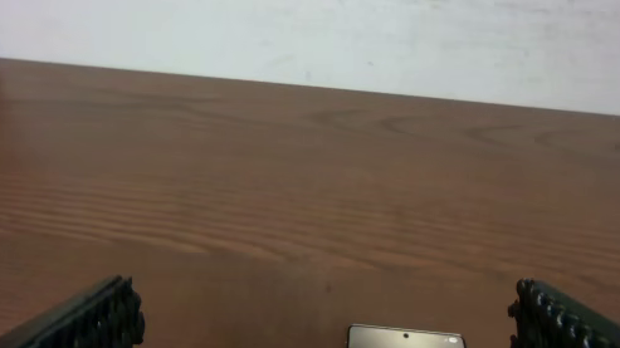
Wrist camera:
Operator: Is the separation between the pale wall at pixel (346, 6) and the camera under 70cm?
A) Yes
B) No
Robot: A
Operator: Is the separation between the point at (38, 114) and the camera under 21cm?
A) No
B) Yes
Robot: A
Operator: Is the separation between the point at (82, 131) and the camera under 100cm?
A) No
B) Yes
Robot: B
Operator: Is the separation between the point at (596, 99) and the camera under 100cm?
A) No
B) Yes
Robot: B
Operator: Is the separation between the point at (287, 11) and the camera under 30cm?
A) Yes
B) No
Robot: B
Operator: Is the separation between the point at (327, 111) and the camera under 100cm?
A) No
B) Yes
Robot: B
